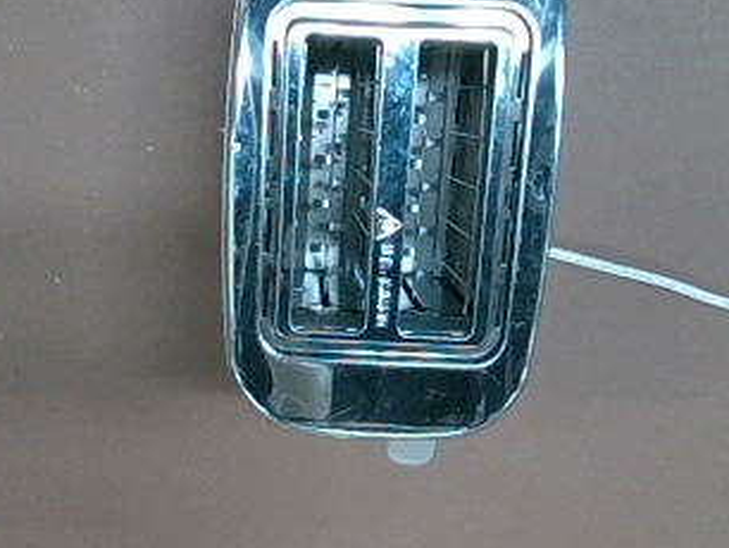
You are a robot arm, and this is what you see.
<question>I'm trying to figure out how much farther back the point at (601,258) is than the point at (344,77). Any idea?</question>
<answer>By about 11.3 cm.</answer>
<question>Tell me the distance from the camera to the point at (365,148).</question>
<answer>Somewhere near 49.0 cm.</answer>
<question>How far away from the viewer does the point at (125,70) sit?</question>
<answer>About 58.8 cm.</answer>
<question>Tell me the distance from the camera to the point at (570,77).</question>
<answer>Roughly 61.0 cm from the viewpoint.</answer>
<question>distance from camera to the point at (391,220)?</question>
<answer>Somewhere near 43.9 cm.</answer>
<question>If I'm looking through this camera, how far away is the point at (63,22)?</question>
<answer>I'd say 58.0 cm.</answer>
